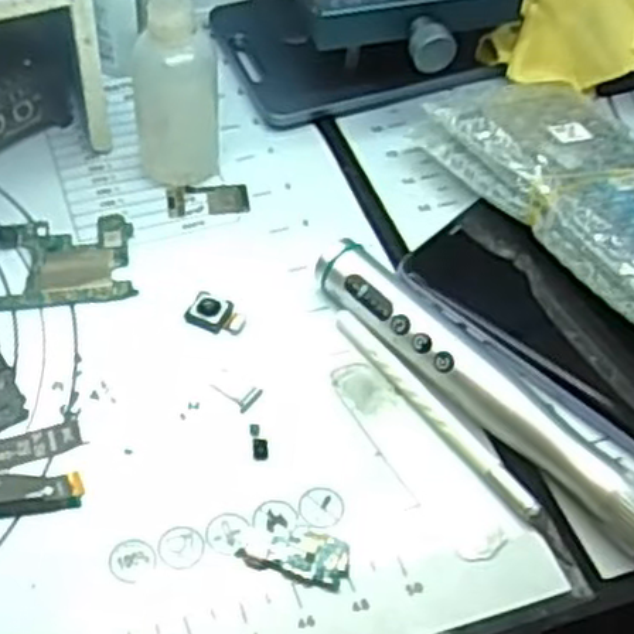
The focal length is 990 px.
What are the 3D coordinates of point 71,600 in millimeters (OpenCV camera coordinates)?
(-86, 99, 339)

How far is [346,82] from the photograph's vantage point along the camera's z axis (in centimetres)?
52.0

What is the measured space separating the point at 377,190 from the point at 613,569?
0.683ft

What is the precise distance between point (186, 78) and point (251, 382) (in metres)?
0.140

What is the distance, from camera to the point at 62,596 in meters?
0.340

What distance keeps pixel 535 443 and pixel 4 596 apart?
200 millimetres

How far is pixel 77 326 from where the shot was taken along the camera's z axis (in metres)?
0.414

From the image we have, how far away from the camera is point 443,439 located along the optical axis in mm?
387

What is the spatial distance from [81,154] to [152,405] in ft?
0.501

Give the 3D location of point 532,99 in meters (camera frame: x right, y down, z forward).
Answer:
(0.102, -0.103, 0.483)

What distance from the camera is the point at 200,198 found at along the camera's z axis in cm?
46.7

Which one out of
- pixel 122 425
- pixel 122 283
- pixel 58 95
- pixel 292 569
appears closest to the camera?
pixel 292 569

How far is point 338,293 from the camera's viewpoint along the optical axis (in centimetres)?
41.8

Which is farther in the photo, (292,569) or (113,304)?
(113,304)

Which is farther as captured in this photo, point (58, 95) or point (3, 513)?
point (58, 95)

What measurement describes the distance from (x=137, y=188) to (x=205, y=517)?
17.7cm

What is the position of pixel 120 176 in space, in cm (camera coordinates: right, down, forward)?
(-9.4, -6.8, 47.2)

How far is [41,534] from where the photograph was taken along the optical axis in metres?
0.355

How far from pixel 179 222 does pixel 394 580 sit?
0.639 feet

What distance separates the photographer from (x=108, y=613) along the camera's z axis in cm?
33.7

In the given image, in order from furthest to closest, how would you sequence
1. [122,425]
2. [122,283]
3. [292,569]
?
[122,283], [122,425], [292,569]

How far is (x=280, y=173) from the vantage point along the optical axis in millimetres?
481

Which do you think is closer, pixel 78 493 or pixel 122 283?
pixel 78 493
